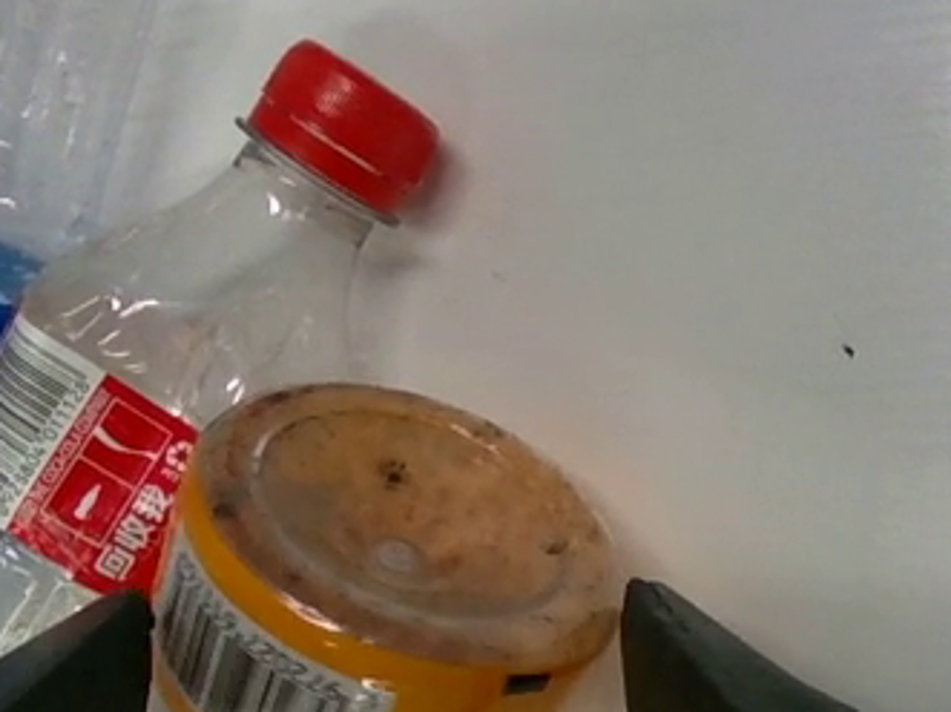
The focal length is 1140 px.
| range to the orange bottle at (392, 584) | 14cm |
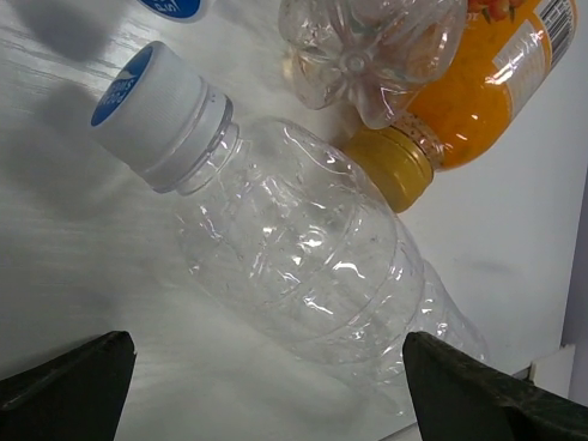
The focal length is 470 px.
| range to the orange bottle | 19cm |
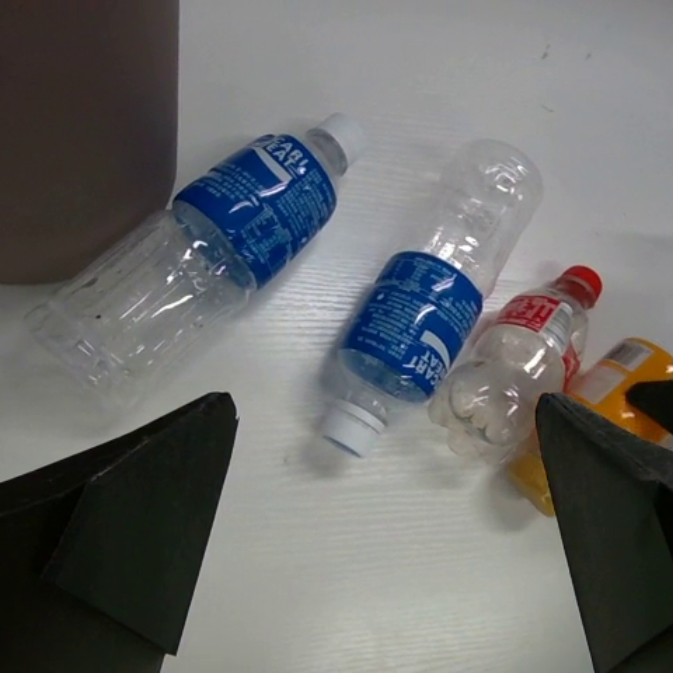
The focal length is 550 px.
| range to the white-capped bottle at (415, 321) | 29cm |
